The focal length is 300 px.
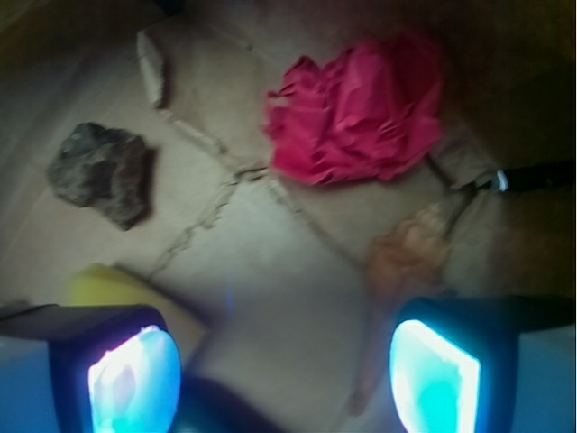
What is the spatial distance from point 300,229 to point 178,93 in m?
0.077

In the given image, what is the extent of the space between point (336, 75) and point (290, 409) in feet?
0.403

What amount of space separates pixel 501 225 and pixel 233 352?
0.115 meters

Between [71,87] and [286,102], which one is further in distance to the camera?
[71,87]

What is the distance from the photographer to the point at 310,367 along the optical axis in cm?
11.8

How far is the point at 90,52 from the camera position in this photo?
0.409ft

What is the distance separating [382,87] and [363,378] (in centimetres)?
10.6

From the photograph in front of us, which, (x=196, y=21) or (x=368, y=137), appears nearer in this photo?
(x=368, y=137)

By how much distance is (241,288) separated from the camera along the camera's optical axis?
12.0cm

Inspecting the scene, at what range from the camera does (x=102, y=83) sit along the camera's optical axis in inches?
4.99

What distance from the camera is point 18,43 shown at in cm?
10.0

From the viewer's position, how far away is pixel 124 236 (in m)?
0.121

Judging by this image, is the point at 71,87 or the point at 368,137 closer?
the point at 368,137

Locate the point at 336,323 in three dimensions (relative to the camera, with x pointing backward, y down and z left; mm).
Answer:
(-119, 42, -25)

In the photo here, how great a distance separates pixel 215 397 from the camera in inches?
4.50

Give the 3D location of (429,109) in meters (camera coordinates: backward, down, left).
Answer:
(-0.084, -0.032, -0.045)

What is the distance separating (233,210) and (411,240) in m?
0.068

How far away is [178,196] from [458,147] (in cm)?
11.2

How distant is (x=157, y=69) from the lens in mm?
110

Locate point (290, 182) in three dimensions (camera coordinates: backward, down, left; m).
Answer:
(-0.123, -0.016, -0.007)

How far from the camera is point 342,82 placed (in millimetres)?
87
